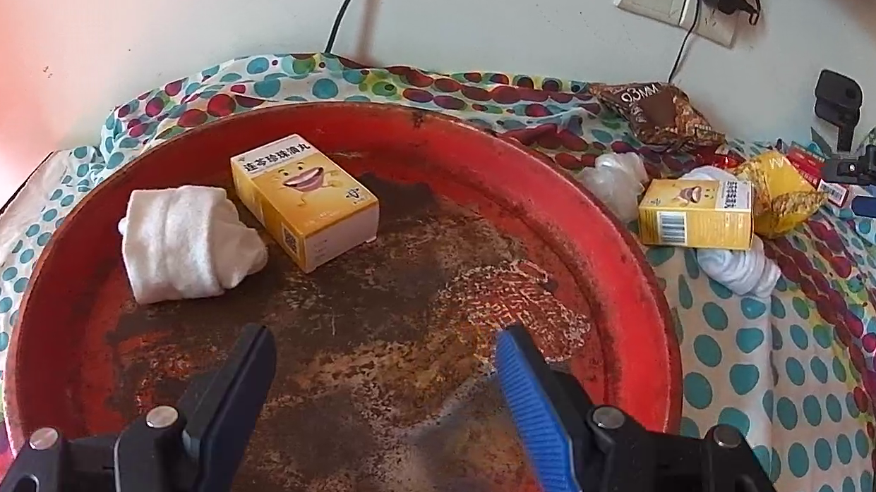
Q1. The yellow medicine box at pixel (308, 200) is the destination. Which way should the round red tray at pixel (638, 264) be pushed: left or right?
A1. left

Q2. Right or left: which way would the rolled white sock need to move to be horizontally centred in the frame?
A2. right

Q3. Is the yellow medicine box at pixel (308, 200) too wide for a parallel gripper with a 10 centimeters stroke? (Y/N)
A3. N

